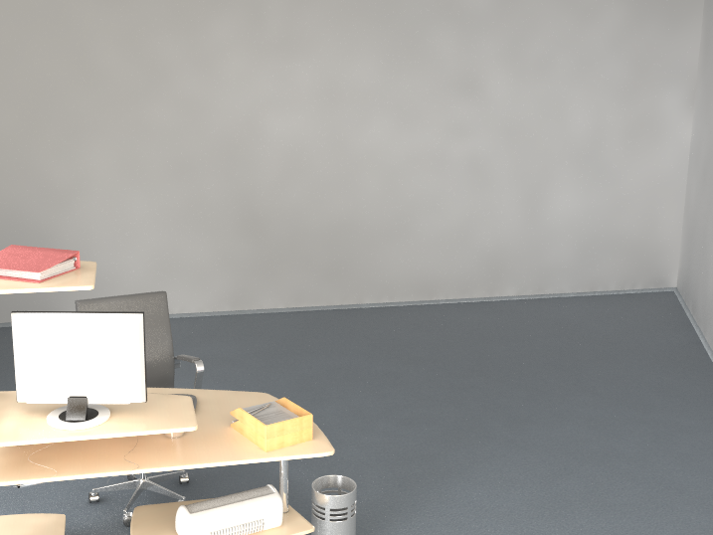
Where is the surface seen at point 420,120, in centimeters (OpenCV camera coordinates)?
(59, -136, 815)

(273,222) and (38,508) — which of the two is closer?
(38,508)

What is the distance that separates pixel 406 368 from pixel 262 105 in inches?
106

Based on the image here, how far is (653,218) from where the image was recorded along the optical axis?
9.02m

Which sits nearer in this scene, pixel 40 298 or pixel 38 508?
pixel 38 508

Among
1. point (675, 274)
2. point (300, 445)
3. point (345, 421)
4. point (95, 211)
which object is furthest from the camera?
point (675, 274)

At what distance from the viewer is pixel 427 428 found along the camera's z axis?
5675 millimetres

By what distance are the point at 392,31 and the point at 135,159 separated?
255 cm

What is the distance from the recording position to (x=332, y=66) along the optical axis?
7.83 metres

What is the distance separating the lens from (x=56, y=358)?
343 centimetres

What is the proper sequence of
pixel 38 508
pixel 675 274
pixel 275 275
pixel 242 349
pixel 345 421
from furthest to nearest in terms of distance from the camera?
pixel 675 274 → pixel 275 275 → pixel 242 349 → pixel 345 421 → pixel 38 508

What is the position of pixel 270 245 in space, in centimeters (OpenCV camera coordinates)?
(-78, -21, 805)

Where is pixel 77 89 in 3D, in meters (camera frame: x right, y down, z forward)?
(-2.35, -1.50, 7.32)

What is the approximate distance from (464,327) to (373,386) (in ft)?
5.59

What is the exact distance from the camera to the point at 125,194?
7615 mm

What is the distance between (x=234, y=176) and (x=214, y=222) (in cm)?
45

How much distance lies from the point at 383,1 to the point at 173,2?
1845mm

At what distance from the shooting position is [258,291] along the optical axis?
8118 millimetres

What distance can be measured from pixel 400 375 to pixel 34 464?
11.7ft

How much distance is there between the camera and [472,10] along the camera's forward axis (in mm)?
8043

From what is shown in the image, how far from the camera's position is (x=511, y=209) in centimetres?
859

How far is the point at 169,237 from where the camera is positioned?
25.6 feet

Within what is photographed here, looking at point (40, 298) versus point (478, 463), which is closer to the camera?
point (478, 463)
